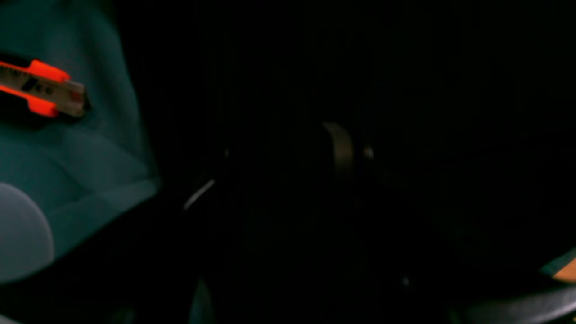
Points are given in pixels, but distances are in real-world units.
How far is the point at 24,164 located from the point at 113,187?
0.06m

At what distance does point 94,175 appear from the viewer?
0.514ft

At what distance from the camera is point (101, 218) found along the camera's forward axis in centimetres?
15.7

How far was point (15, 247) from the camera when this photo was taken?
0.493 ft

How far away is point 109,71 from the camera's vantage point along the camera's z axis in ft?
0.52

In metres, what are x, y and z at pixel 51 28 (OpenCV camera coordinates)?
(-0.156, -0.088, 0.154)

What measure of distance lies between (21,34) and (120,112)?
0.262 feet

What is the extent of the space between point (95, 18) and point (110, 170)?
10.0 centimetres

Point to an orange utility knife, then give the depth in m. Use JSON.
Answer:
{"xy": [41, 90], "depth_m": 0.147}

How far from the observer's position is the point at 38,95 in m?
0.15

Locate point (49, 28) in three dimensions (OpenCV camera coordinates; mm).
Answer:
(-157, -88, 154)

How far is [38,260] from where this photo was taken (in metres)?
0.15

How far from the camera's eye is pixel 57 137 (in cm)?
15.5

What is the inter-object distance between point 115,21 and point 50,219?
0.443 ft

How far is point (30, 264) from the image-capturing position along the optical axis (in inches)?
5.95
